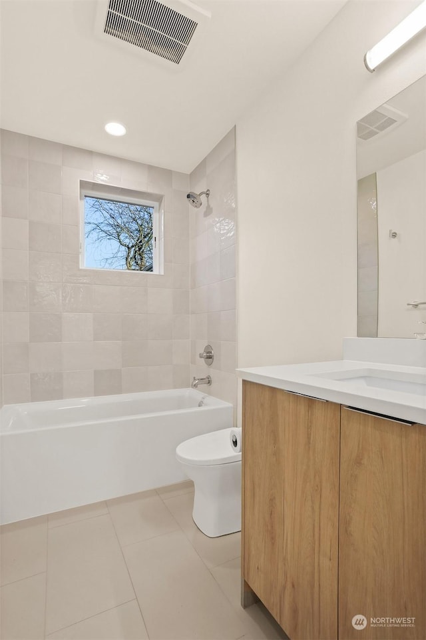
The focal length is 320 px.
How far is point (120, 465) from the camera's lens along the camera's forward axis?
6.77 feet

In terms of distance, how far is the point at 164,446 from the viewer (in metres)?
2.20

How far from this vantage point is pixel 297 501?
928 millimetres

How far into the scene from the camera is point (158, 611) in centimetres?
120

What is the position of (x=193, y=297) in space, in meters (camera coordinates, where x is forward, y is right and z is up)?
(3.06, -0.19, 0.22)

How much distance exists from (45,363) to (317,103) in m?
2.50

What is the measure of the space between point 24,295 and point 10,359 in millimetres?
490

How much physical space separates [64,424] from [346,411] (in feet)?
5.80

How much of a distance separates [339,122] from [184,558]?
2.15 meters

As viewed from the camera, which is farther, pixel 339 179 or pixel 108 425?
pixel 108 425

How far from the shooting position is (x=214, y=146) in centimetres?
266

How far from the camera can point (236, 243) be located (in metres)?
2.35

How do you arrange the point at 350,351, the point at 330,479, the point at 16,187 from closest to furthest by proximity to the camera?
the point at 330,479, the point at 350,351, the point at 16,187

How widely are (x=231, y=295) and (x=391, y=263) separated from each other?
126 cm

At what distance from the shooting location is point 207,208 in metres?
2.79

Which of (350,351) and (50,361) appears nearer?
(350,351)

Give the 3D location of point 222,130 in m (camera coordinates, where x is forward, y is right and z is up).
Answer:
(2.45, 0.07, 1.43)

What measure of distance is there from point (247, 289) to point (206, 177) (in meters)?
1.21

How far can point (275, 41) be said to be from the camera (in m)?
1.70

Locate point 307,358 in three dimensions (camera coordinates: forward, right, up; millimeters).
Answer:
(1712, 501, -202)

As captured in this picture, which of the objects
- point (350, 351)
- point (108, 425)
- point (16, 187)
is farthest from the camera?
point (16, 187)

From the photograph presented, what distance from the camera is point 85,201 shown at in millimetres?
2836

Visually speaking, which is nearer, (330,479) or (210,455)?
(330,479)
